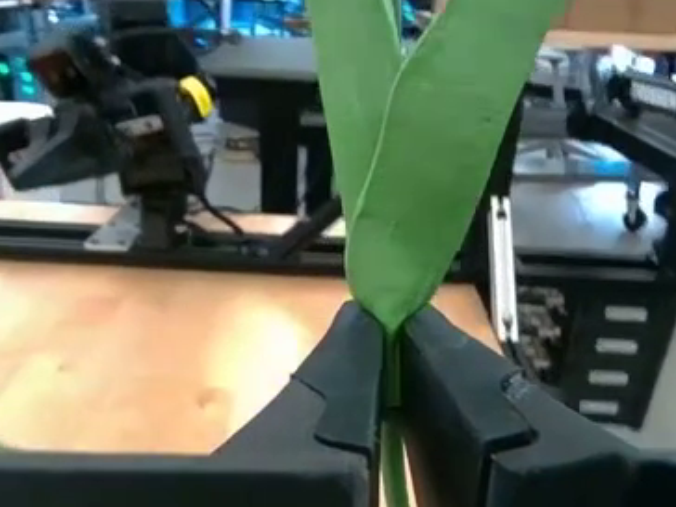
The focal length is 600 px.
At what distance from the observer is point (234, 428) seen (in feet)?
1.536

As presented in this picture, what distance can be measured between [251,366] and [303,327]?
81mm

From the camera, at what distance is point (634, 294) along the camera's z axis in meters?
0.700

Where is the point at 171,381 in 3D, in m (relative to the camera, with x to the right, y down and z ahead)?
(-0.142, 0.109, 0.514)

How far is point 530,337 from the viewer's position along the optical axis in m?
0.732

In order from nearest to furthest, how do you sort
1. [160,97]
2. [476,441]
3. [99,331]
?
1. [476,441]
2. [160,97]
3. [99,331]

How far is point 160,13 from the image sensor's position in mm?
526

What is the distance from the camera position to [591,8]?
7.388 feet

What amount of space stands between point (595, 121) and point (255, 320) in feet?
1.939

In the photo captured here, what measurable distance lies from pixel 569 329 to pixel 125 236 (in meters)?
0.541

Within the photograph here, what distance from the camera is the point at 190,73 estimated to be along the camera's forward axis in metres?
0.548

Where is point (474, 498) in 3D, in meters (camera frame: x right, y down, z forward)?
(0.014, 0.026, 0.065)

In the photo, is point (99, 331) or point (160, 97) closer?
point (160, 97)

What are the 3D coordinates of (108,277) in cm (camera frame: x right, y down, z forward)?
(-26.0, 2.7, 68.0)

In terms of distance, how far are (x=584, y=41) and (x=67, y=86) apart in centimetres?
215.7

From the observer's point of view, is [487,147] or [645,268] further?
[645,268]

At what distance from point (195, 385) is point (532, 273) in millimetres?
406

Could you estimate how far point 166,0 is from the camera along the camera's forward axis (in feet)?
1.734

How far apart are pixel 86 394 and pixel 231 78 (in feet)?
2.530

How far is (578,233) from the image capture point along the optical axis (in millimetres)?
2995

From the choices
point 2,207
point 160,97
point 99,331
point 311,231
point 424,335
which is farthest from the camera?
point 2,207

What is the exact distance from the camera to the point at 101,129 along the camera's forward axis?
479 mm

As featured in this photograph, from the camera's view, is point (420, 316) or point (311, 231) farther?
point (311, 231)
